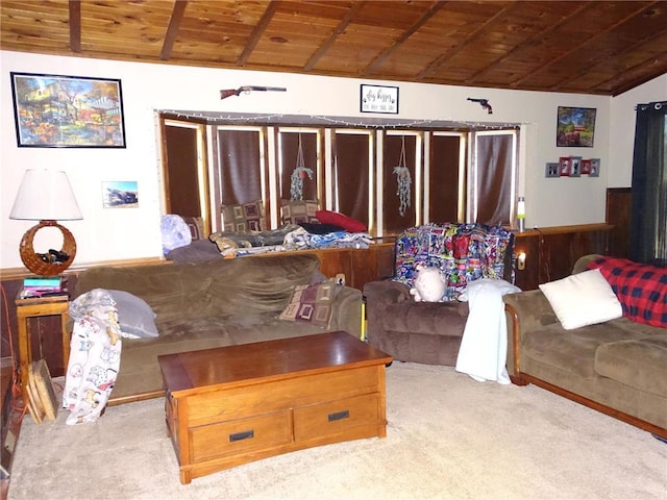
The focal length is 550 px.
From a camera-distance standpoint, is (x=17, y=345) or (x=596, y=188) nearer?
(x=17, y=345)

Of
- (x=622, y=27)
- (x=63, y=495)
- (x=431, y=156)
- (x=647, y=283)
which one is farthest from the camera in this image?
(x=431, y=156)

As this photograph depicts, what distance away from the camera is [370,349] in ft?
10.5

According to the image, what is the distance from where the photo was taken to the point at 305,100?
5012mm

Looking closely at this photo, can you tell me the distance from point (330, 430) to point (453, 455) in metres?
0.65

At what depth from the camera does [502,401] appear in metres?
3.56

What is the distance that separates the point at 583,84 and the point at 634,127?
0.86 metres

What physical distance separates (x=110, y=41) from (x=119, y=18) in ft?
0.98

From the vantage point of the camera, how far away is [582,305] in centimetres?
365

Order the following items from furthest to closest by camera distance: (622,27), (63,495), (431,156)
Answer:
(431,156), (622,27), (63,495)

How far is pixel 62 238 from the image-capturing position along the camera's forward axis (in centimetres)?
425

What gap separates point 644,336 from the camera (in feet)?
11.0

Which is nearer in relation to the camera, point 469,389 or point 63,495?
point 63,495

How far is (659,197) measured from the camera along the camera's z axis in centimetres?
609

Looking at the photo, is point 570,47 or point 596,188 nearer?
point 570,47

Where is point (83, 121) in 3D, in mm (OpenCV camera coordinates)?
(-1882, -971, 4180)

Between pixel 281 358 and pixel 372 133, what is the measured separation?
3.61m

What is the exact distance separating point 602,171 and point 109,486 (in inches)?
247

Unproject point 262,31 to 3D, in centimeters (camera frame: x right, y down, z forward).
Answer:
(-54, -164, 416)

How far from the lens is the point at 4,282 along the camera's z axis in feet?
12.9

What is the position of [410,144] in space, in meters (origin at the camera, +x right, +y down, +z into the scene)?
(0.87, -1.20, 6.27)

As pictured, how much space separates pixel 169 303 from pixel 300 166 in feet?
7.48

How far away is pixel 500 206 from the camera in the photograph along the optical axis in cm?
647
